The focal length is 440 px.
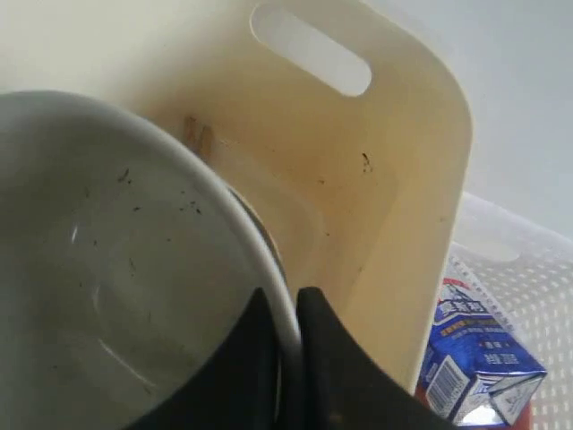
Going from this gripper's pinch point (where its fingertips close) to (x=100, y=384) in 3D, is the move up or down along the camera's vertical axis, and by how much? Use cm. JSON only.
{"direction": "down", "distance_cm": 2.9}

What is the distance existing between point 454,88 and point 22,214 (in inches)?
7.37

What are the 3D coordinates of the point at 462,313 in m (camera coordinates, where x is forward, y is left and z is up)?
(0.229, -0.091, -0.059)

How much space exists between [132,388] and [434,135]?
0.553ft

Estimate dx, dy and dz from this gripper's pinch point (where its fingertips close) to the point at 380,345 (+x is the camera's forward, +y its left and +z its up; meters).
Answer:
(0.034, -0.032, -0.018)

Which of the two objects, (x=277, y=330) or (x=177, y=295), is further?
(x=177, y=295)

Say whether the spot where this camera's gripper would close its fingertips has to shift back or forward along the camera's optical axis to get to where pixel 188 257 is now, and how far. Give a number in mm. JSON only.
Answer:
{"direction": "forward", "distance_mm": 22}

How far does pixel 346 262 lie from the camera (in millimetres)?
259

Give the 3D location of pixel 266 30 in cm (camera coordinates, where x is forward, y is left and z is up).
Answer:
(25.5, 1.1, 9.6)

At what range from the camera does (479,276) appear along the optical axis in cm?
30.5

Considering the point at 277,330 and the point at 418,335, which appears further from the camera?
the point at 418,335

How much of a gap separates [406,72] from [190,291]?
157 mm

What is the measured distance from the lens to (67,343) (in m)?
0.15

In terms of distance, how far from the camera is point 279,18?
0.810 ft

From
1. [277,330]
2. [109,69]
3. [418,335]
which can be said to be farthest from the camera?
[109,69]

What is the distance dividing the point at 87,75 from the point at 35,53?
0.04 meters

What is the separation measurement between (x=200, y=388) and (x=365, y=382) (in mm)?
27

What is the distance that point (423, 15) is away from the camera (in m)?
0.23

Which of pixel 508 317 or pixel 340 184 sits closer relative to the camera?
pixel 508 317

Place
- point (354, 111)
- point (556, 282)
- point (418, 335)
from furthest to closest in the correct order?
point (556, 282) > point (354, 111) > point (418, 335)

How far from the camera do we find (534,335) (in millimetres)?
294

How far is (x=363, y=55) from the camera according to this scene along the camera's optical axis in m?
0.23

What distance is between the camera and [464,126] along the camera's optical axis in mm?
200

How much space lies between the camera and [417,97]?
0.23m

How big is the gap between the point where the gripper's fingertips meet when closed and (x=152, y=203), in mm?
60

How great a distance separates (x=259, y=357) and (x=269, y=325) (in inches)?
0.51

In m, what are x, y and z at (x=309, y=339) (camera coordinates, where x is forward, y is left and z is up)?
(0.089, -0.005, -0.028)
